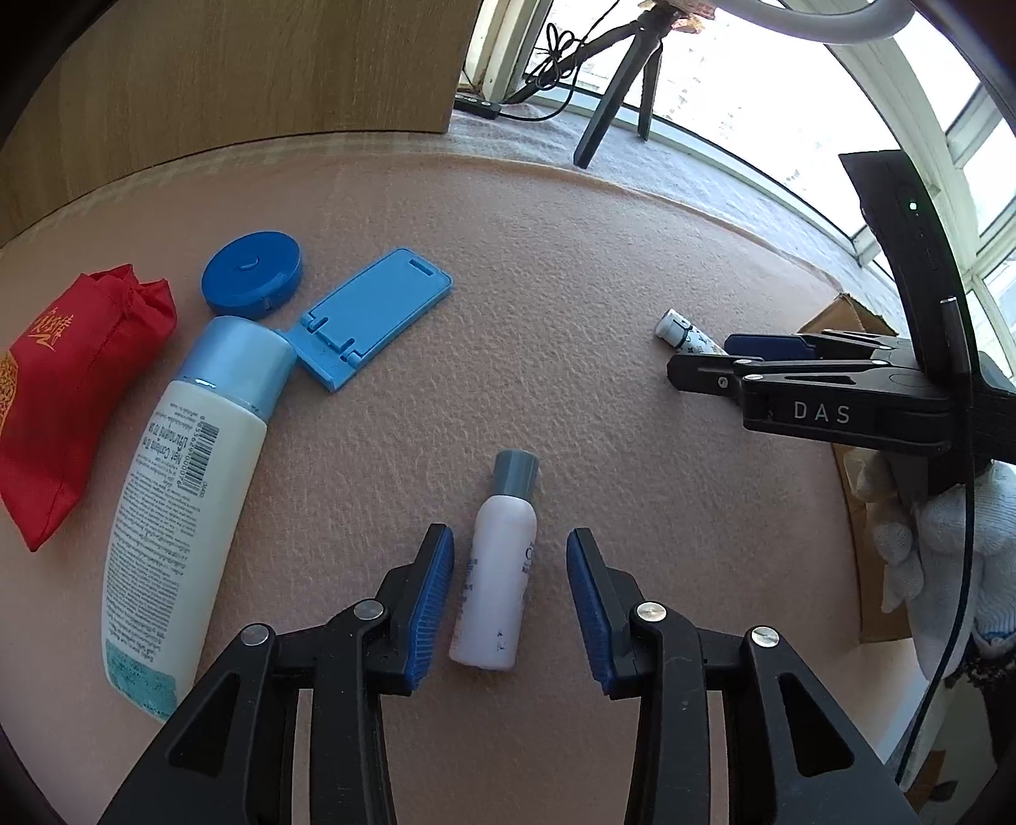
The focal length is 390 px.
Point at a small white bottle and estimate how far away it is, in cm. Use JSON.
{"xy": [494, 594], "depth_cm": 11.0}
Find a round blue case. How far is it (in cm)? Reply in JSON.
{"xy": [251, 271], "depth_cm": 13.3}
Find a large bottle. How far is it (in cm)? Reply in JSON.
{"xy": [185, 508], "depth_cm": 8.3}
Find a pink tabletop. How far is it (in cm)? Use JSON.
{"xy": [572, 305], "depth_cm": 18.9}
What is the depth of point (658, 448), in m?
0.168
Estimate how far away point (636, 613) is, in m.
0.075
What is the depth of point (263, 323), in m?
0.139
